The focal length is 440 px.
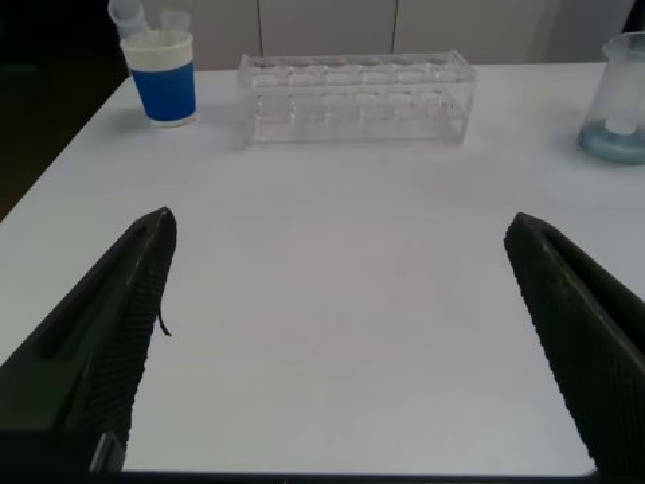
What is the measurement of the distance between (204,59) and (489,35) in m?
0.80

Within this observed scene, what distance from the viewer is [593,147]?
452 millimetres

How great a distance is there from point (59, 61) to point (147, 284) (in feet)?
11.83

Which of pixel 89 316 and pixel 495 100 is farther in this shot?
pixel 495 100

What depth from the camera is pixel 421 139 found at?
1.572 ft

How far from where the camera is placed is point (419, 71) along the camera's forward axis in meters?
0.46

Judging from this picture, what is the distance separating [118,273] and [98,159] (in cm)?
41.7

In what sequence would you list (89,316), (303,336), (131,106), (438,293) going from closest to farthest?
1. (89,316)
2. (303,336)
3. (438,293)
4. (131,106)

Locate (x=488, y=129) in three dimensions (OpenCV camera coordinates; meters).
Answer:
(0.187, -0.127, 0.498)

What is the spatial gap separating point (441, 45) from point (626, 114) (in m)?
0.93

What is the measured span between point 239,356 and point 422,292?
0.435ft

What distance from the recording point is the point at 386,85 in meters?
0.44

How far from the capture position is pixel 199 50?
1.25 metres

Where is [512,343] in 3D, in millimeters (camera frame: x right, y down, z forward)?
(119, 64, 277)

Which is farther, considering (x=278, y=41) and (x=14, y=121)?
(x=14, y=121)

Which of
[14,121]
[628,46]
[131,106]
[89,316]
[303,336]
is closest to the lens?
[89,316]

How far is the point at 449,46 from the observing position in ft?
4.03

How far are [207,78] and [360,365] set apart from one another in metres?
0.51

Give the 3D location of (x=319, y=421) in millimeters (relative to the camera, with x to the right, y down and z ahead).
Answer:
(-2, 97, 235)

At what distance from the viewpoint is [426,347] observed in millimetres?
273

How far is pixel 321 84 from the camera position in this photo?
438 mm

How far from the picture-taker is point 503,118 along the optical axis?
52.0 cm

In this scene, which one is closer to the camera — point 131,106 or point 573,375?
point 573,375
